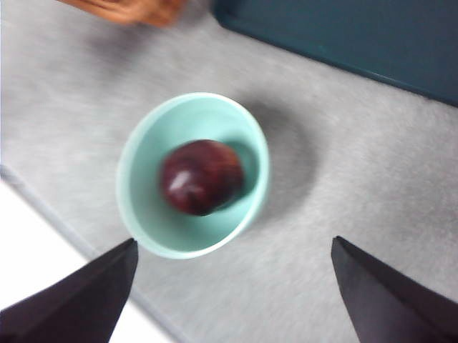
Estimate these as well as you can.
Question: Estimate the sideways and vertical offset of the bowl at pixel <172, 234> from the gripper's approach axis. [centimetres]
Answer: Left: 5.0 cm / down: 6.7 cm.

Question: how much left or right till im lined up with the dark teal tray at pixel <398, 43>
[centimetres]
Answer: Right: 12.2 cm.

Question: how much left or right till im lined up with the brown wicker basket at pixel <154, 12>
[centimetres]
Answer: Left: 7.6 cm.

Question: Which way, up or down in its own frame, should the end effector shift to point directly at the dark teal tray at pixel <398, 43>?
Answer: Up.

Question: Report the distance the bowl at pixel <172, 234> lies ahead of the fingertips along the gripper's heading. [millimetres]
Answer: 116 mm.

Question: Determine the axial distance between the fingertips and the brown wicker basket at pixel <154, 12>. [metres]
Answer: 0.239 m.

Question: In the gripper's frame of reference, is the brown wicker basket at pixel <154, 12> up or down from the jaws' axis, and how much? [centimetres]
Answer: Up: 10.1 cm.

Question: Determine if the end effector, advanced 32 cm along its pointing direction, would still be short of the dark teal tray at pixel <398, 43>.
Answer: No.

